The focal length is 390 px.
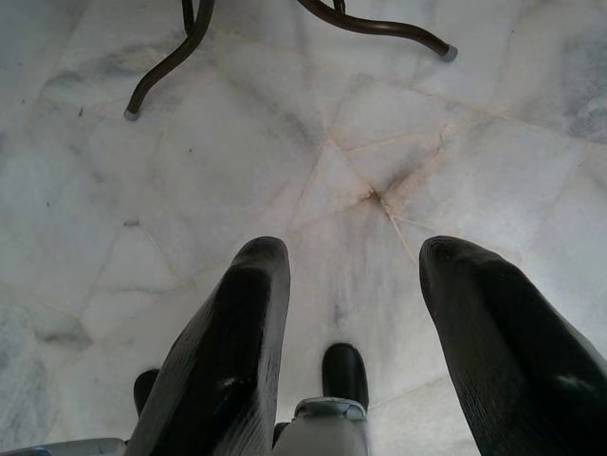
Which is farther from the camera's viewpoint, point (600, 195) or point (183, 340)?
point (600, 195)

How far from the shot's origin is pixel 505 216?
65.4 centimetres

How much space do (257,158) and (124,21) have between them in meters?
0.49

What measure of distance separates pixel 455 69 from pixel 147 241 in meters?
0.67

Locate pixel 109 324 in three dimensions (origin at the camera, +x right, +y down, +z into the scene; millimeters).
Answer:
(-362, 189, 713)

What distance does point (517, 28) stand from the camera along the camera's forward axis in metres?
0.72

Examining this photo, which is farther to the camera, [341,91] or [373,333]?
[341,91]

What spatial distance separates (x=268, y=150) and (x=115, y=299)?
40.7 centimetres

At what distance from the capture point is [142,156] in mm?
782

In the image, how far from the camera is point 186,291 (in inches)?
27.71

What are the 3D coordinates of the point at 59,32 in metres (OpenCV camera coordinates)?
(-0.569, -0.447, 0.891)

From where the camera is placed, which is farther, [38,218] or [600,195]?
[38,218]

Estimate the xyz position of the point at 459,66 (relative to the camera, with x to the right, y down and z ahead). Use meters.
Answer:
(0.298, -0.297, 0.720)

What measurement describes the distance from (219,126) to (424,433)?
0.66m

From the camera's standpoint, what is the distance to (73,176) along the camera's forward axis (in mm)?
805

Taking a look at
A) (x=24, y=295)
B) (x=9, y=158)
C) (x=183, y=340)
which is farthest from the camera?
(x=9, y=158)

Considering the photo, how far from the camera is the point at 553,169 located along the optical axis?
661mm

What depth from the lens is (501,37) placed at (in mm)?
723

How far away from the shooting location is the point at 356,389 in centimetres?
60.9

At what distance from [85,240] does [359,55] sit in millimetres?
657

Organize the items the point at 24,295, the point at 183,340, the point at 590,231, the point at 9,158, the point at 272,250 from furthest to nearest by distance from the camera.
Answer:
the point at 9,158 → the point at 24,295 → the point at 590,231 → the point at 272,250 → the point at 183,340

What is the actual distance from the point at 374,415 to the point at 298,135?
1.677ft

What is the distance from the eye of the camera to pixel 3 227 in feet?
2.63
